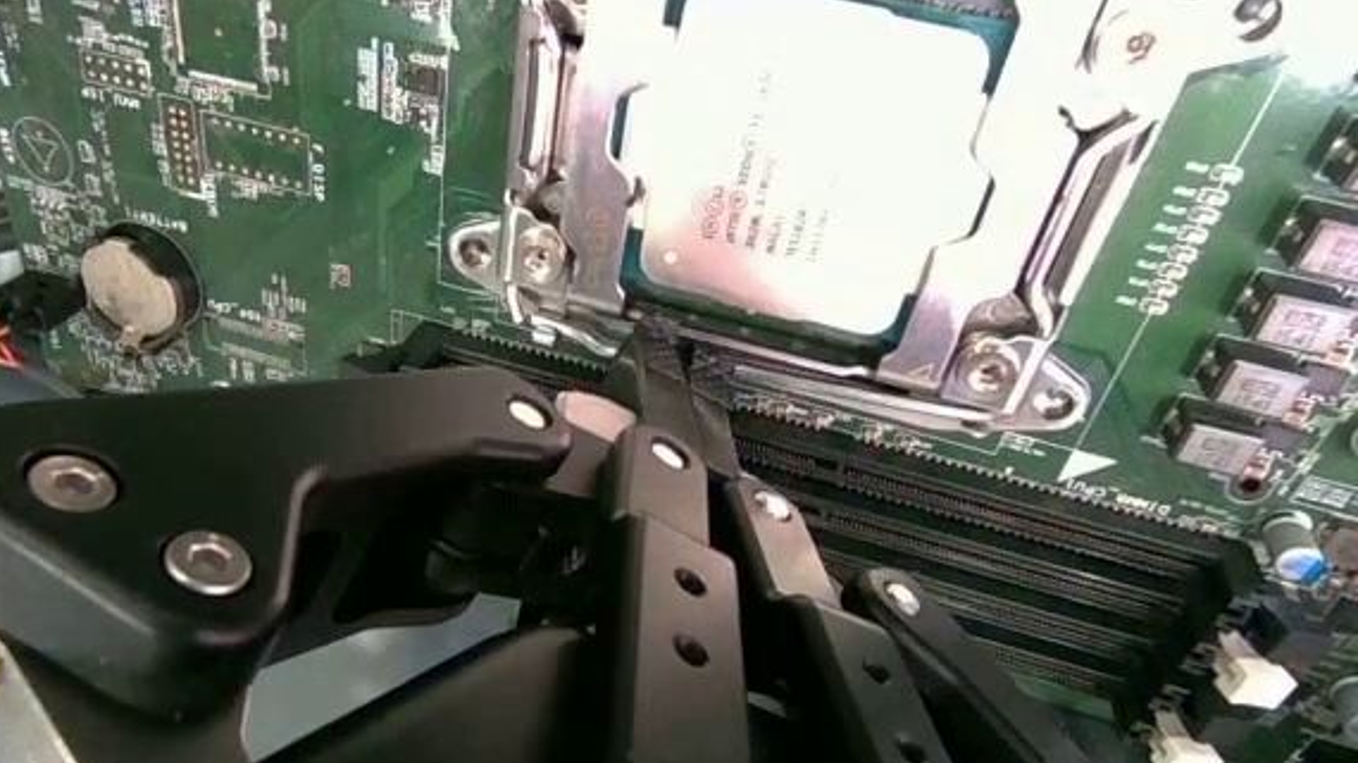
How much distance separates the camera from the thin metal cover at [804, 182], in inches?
5 in
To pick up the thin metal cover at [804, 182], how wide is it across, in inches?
2 in
